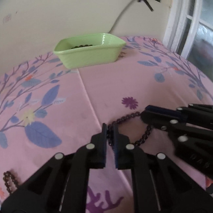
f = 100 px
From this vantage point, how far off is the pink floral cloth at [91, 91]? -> 17.0 cm
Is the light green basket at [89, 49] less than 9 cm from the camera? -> no
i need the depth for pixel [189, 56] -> 36.5 cm
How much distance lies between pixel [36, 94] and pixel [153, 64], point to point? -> 29.6 cm
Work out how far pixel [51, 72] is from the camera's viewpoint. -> 21.1 cm
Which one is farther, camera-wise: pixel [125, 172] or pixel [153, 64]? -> pixel [153, 64]
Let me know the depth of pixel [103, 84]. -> 18.3 cm
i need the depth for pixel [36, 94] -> 16.6 cm
